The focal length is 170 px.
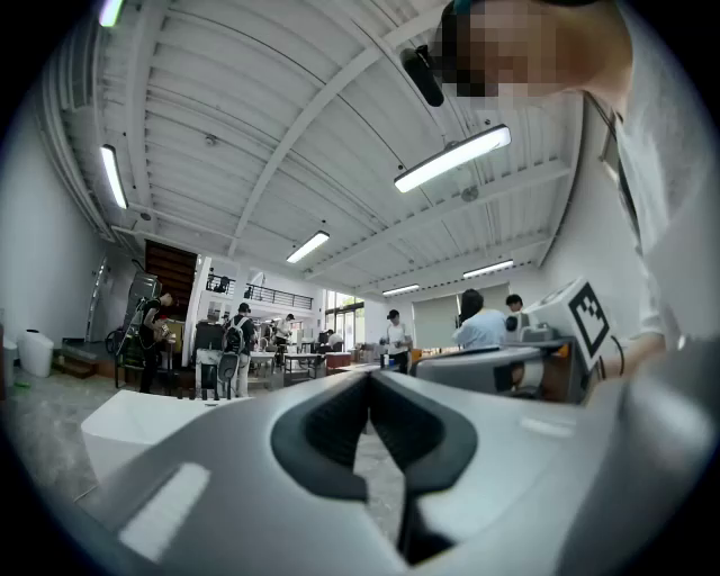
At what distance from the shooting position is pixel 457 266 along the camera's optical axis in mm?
3513

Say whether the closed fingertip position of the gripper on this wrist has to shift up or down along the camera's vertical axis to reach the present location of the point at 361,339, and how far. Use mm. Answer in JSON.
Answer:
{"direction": "down", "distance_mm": 1641}

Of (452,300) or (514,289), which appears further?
(452,300)

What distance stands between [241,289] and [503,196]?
4.84m

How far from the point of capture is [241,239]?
2440 mm

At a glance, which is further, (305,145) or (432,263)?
(432,263)

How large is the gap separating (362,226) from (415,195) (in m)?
0.95

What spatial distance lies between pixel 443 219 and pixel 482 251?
153.3cm

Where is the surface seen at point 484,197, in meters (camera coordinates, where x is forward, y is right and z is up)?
(1.666, 1.456, 1.087)

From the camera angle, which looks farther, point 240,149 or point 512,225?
point 512,225

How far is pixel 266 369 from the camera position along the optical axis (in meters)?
3.13

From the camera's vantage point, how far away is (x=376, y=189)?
1.90 metres

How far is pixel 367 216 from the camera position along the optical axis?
2.38 m

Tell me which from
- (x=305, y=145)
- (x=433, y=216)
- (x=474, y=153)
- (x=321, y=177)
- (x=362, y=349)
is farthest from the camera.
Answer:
(x=362, y=349)

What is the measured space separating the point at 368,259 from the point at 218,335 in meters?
3.47

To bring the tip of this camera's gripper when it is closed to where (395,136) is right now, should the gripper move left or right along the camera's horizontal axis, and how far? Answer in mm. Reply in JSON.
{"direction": "right", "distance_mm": 278}

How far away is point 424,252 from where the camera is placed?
3.38 m

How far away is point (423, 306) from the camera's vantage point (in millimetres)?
5378

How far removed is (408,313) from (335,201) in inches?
166.86

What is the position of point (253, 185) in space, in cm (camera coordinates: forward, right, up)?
(166.0, -134.9, 123.8)

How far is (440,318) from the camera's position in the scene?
5015mm

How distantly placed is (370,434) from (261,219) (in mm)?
3240

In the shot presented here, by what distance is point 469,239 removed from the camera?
2872mm

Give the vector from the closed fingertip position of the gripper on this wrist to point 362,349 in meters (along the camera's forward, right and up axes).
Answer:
(5.689, -0.070, -2.186)

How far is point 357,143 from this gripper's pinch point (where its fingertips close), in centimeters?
187.3

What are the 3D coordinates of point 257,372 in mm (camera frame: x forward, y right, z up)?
(3060, -2321, -1871)

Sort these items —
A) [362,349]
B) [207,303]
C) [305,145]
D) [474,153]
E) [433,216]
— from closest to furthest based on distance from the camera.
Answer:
[474,153] → [305,145] → [433,216] → [207,303] → [362,349]
